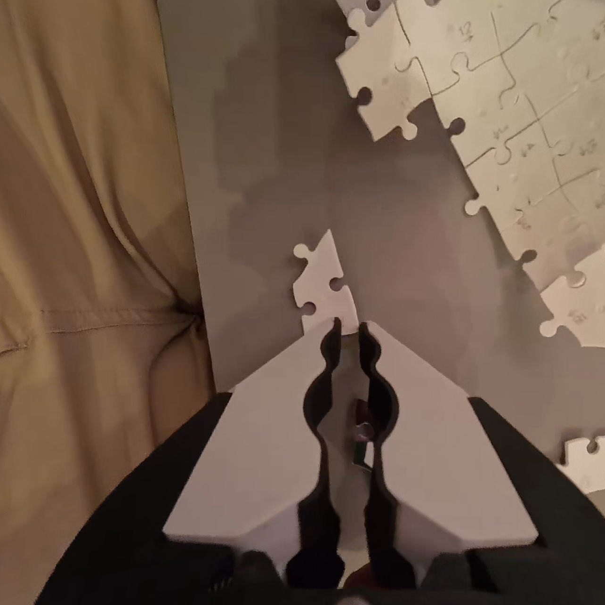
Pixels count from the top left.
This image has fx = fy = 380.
What's the depth of the point at column 348, row 474 in this frame, in centimeters? Roughly is fine.
15 centimeters

Which would the camera see as farther away: the point at column 364, row 13 or the point at column 159, row 198?
the point at column 159, row 198

What is the depth value of the point at column 176, row 367, in centimeters? Roughly is fine.
21 centimeters

Find the distance between the point at column 192, row 92 and the camera. (in centimeters) Roughly is fine.
18 centimeters

How far is the point at column 467, row 510 away from the point at column 192, row 92, in centimeters? Roughly is fine.
18 centimeters

Estimate how far the point at column 163, row 103 lies from the point at column 348, row 474 in the physical scene. (in centimeters) Roughly is fine.
18 centimeters

what depth is the point at column 467, row 510 at
(in centimeters) Roughly is fine.
6 centimeters

what is distance of the point at column 163, row 103 to the camera
(in centimeters) Roughly is fine.
19 centimeters

